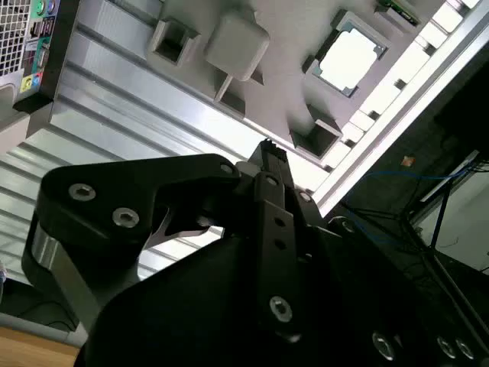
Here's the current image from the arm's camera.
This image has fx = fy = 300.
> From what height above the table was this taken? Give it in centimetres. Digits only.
32.1
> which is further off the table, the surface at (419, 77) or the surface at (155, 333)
surface at (155, 333)
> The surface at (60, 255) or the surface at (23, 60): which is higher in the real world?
surface at (60, 255)
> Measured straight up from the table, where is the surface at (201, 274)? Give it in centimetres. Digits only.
27.1
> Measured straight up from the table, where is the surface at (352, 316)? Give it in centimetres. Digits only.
27.9
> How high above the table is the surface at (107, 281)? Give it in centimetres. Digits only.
27.2
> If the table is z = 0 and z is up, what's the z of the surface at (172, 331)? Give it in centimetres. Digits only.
28.8
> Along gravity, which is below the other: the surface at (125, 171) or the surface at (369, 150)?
surface at (369, 150)
